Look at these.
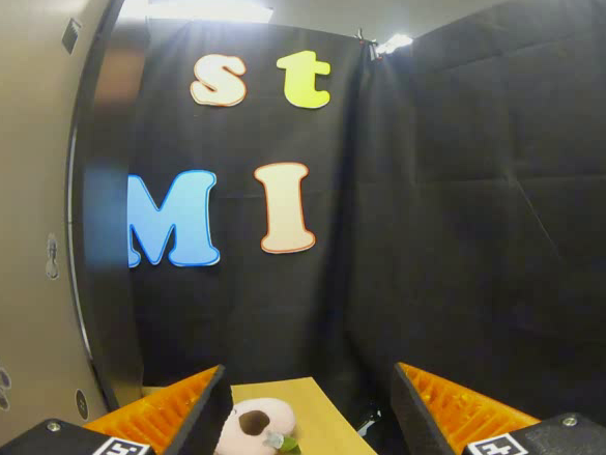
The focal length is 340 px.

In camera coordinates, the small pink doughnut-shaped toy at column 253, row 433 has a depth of 44.6 cm.
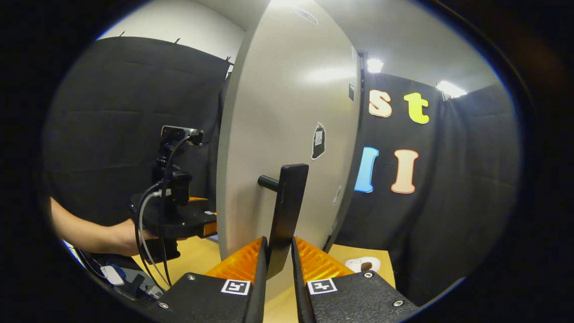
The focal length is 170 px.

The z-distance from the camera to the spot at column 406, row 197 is 76.0 cm.
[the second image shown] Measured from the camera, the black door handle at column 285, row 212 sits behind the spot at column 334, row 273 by 4.2 cm.
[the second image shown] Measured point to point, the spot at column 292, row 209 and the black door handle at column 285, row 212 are 0.8 cm apart.
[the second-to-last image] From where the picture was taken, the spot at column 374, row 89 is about 101.6 cm away.
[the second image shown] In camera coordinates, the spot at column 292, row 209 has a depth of 12.5 cm.
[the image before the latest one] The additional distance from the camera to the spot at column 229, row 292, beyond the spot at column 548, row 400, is 44.6 cm.
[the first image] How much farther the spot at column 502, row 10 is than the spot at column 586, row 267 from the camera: 15.6 cm.
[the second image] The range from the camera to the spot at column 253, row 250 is 11.1 cm.
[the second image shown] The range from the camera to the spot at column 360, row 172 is 88.5 cm.
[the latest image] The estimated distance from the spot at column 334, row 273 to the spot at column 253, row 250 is 6.8 cm.
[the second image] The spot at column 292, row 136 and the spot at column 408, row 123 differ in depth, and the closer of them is the spot at column 292, row 136.
